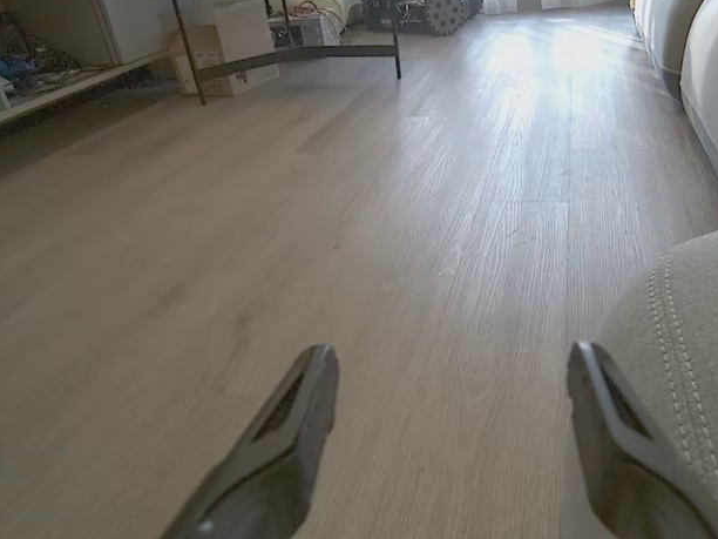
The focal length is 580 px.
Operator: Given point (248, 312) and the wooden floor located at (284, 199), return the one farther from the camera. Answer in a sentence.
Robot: The wooden floor located at (284, 199) is more distant.
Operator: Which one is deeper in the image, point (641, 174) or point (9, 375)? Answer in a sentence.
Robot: Point (641, 174) is deeper.
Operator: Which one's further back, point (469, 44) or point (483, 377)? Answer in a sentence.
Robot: Point (469, 44) is farther.
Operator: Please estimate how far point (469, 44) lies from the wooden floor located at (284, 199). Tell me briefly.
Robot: About 163.2 centimeters apart.
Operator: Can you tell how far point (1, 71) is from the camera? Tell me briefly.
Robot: 177.9 centimeters, roughly.
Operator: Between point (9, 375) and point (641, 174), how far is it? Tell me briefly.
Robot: Around 115.5 centimeters, point to point.
